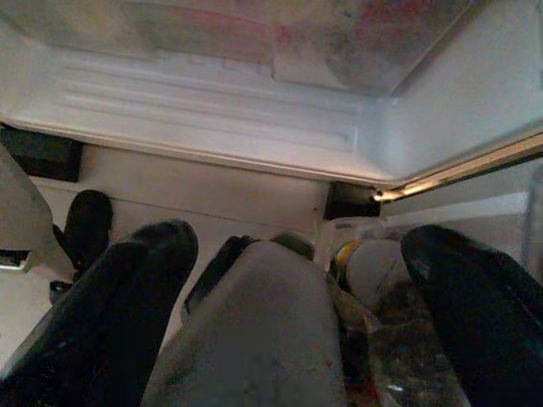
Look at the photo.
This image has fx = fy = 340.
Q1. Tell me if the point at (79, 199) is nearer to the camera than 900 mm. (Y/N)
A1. Y.

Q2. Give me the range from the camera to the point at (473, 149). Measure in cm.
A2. 31.0 cm.

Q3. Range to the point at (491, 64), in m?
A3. 0.288 m.

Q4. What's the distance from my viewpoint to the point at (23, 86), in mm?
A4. 506 mm.

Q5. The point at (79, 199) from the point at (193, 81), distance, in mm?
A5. 282 mm.

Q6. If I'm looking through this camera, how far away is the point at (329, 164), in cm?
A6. 51.1 cm.

